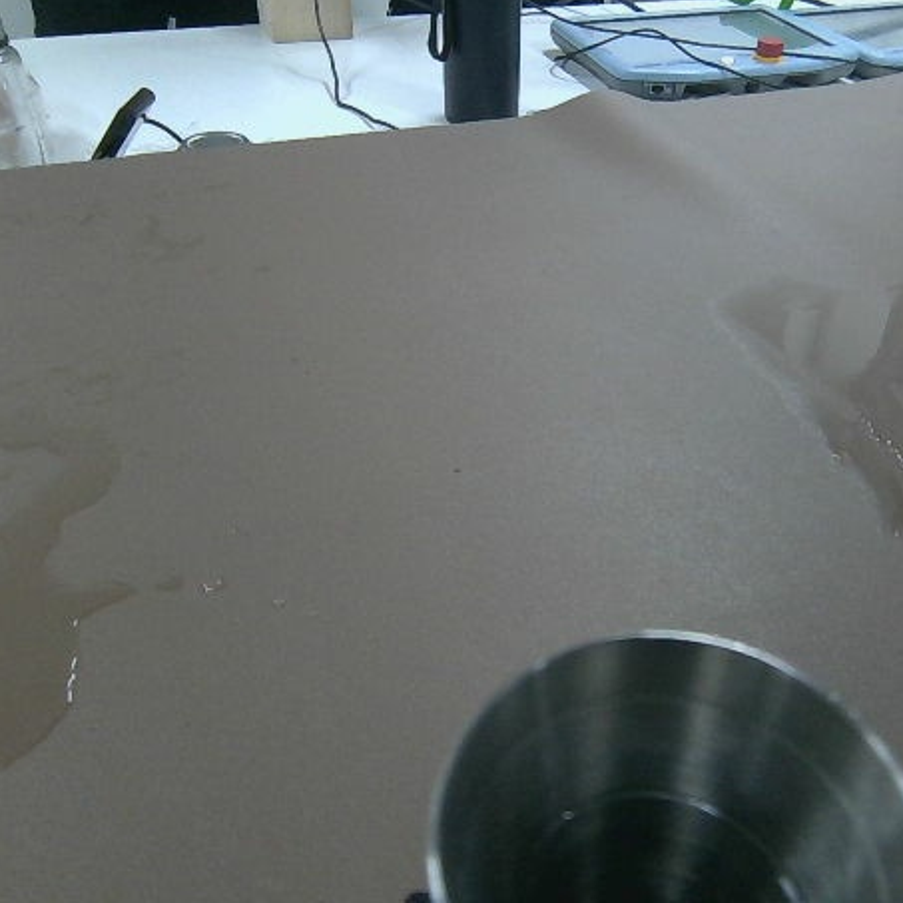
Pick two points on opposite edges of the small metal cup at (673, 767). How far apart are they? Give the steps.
Actual size ≈ 4.5 cm
Edge pixels: (449, 767), (902, 767)
Size in the image = 902 - 449 = 453 px
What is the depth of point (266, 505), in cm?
29.2
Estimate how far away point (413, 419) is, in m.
0.331
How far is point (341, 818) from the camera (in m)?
0.210
